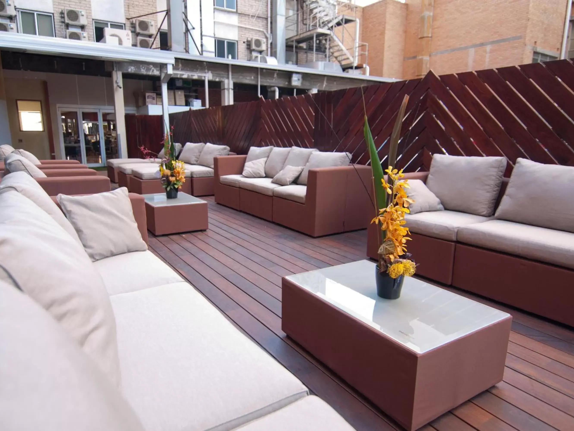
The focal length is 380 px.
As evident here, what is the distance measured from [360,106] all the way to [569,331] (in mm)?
3130

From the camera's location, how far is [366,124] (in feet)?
5.72

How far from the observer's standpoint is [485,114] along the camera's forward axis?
130 inches

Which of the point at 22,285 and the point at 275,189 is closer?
the point at 22,285

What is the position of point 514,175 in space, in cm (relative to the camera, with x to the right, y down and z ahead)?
(167, -29, 281)

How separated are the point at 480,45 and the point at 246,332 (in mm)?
15289

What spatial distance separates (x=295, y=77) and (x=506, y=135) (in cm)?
955

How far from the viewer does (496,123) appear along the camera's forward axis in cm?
322

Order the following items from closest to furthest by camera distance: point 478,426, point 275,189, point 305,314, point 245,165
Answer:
point 478,426, point 305,314, point 275,189, point 245,165

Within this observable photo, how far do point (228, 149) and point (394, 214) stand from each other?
18.2ft

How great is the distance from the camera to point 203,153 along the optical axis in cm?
715

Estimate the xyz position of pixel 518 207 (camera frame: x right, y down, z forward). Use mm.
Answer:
(1636, -54, 2710)

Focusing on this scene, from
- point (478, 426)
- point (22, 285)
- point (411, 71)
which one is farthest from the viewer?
point (411, 71)

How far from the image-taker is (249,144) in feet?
22.0

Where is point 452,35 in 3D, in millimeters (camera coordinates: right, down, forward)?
(6351, -6906, 14722)

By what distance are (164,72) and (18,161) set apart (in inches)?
274

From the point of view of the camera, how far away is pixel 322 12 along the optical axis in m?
14.4

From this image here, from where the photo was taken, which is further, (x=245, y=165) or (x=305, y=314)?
(x=245, y=165)

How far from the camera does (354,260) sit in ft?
11.1

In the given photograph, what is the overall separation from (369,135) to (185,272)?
6.38 feet

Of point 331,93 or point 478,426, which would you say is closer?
point 478,426

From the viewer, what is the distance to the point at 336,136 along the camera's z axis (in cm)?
486

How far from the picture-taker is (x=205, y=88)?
10.2m
